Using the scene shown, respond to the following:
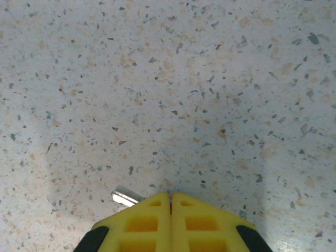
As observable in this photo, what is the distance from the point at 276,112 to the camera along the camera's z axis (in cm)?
8.6

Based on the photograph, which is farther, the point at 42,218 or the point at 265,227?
the point at 42,218

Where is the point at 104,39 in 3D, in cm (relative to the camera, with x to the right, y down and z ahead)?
(-3.2, -4.4, 10.1)

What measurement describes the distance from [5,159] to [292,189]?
151mm

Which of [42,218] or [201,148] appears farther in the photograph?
[42,218]

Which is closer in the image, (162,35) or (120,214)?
(120,214)

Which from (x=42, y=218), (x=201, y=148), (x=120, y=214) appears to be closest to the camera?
(x=120, y=214)

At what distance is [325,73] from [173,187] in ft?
0.263

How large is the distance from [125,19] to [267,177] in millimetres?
98

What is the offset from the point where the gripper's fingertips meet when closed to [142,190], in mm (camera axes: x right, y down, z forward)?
(-14, -4, 7)

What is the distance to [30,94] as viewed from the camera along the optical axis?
0.367 ft

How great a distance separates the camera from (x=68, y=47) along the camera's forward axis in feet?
0.346

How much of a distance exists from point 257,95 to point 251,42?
0.022m

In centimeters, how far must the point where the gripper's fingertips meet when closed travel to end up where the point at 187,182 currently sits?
1.2

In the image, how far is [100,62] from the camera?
10.2cm

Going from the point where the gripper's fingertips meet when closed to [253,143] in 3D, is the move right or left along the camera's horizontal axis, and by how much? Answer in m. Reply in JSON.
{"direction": "right", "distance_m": 0.035}

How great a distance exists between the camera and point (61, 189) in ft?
0.362

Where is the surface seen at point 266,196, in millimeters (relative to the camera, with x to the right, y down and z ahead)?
(42, 30, 88)

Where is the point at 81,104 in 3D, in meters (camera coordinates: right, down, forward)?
(-0.045, -0.012, 0.105)

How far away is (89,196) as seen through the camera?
4.20 inches

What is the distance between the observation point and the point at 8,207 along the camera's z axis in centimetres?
11.9

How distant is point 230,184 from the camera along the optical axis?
0.299 ft

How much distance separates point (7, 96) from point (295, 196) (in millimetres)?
155

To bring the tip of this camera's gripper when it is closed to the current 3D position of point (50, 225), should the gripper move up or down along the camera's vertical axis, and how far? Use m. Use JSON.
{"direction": "down", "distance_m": 0.019}

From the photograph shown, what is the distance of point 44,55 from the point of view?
10.9 centimetres

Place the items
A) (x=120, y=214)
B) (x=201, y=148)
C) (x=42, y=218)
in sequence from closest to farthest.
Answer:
(x=120, y=214)
(x=201, y=148)
(x=42, y=218)

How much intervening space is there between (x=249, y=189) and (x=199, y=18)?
0.079 m
